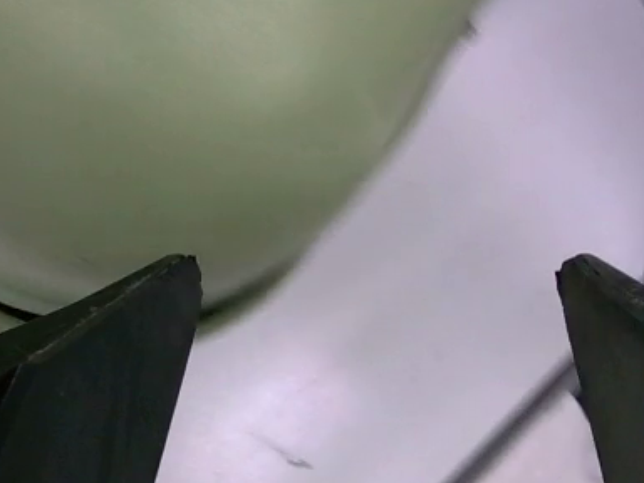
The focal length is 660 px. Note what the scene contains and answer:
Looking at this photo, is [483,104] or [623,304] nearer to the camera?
[623,304]

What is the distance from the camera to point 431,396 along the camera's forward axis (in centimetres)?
41.3

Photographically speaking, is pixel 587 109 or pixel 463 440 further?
pixel 587 109

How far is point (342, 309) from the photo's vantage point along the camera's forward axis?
0.40 meters

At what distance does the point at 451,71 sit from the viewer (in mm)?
471

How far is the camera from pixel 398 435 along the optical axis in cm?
39.8

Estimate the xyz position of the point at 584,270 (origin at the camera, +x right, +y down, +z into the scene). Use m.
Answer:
(0.053, 0.006, 0.129)

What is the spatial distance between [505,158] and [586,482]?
0.24 m

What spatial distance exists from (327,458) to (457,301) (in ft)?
0.43

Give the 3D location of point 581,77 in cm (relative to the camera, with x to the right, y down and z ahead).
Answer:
(22.3, -14.2, 53.6)

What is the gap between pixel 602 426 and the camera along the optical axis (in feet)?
0.39

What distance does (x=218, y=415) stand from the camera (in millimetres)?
355

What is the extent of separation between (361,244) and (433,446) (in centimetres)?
13.2

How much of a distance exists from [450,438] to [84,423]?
34.2 cm

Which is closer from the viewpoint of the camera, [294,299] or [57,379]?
[57,379]

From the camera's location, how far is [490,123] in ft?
1.57

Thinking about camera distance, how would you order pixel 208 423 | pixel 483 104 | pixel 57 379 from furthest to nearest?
1. pixel 483 104
2. pixel 208 423
3. pixel 57 379

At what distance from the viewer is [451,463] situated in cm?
41.0

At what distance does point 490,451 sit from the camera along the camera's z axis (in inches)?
16.69

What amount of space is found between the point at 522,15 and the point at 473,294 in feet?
0.81

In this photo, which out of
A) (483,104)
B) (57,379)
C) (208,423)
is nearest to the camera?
(57,379)

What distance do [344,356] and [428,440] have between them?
0.08 m

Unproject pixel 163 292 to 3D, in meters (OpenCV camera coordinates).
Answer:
(-0.031, 0.010, 0.135)
